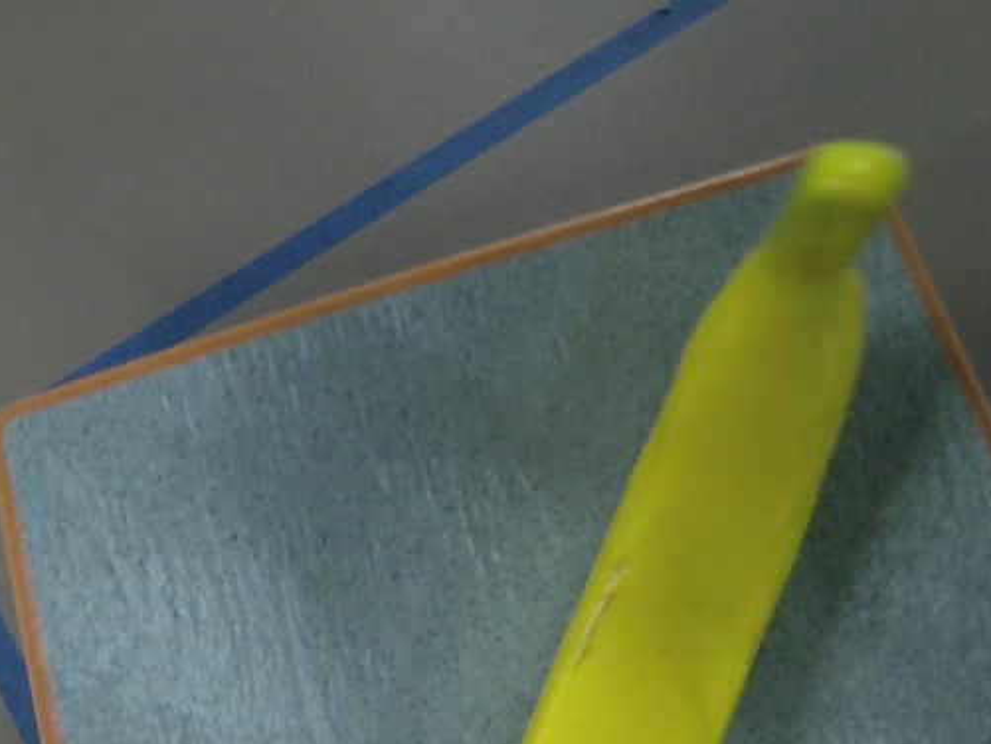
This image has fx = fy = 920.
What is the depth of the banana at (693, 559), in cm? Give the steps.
Real size ≈ 3.6 cm
Edge pixels: (613, 527), (781, 595)
Size in the image = √((781 − 613)² + (595 − 527)²) = 181 px
Depth = focal length × real size / size in the image = 920 × 3.6 / 181 = 18.3 cm
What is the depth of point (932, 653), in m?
0.19
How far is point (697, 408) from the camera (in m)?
0.19
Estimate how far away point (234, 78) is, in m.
0.27
